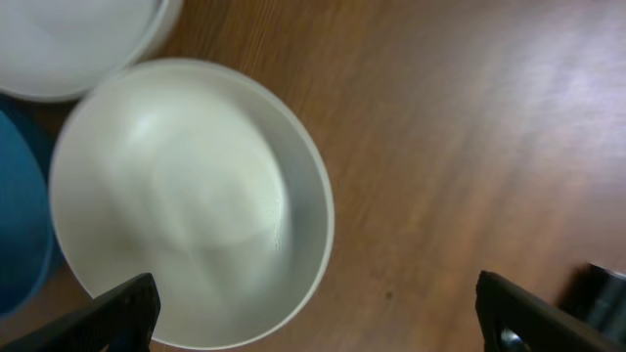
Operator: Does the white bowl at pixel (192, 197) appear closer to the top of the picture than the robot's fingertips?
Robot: yes
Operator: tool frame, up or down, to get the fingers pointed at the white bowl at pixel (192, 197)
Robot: down
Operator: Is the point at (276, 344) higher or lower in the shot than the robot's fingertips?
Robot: lower
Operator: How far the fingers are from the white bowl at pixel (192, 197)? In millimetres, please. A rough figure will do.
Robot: approx. 197 mm
